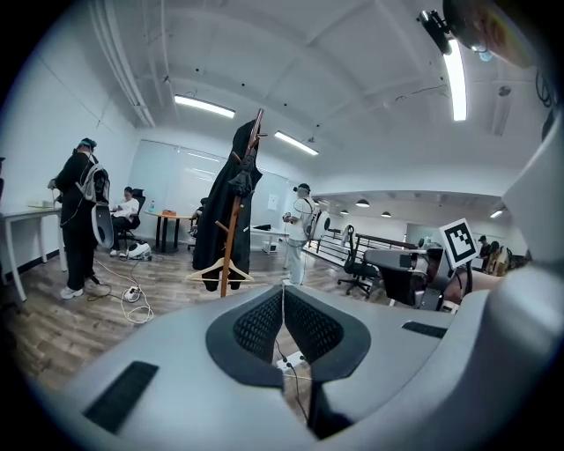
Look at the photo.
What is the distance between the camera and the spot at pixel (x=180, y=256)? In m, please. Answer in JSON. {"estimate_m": 2.22}
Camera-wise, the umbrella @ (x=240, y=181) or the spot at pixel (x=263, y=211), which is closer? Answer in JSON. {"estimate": "umbrella @ (x=240, y=181)"}
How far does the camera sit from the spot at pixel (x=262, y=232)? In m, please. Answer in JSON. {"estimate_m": 2.49}
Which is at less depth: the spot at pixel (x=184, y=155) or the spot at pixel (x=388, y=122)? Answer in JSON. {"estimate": "spot at pixel (x=388, y=122)"}
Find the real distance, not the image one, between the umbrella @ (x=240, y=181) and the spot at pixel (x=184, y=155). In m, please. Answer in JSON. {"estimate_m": 3.51}
